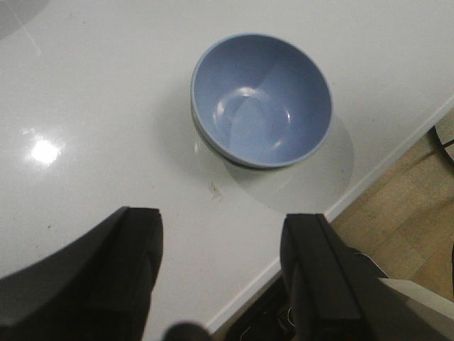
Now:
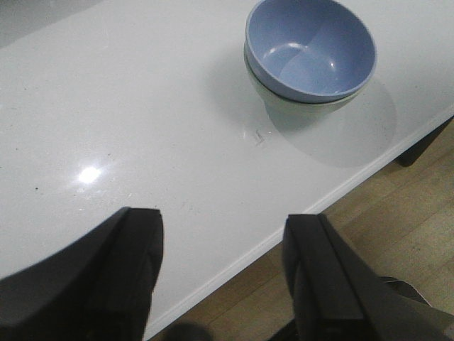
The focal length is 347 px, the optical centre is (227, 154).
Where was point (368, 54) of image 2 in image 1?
[323, 103]
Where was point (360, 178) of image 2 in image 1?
hidden
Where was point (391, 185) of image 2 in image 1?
hidden
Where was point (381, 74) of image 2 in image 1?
[337, 106]
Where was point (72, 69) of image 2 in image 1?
out of view
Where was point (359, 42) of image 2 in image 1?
[313, 87]
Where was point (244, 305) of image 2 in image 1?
hidden
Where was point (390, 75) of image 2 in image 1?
[346, 107]
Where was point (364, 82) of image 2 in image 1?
[320, 143]
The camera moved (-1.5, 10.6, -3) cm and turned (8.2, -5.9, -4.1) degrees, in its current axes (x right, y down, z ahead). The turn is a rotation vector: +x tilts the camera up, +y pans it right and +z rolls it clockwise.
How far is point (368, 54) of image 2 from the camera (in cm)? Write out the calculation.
In image 1: (323, 103)
Lens distortion: small
With the camera's turn undone = (323, 103) rotated by (-8.2, 5.9, 4.1) degrees = (363, 161)
Shift in y = 161 - 54 = 107 px
Pixels from centre = 161 - 154 = 7 px
Depth = (focal length * move down - pixels from centre * move ahead) / shift = (347 * 10.6 - 7 * (-3)) / 107 = (3678.2 - (-21)) / 107 = 3699.2 / 107 = 34.6 cm
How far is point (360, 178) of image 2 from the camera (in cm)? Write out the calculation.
In image 1: hidden, so can't triangulate
Depth by eye ≈ 35.6 cm
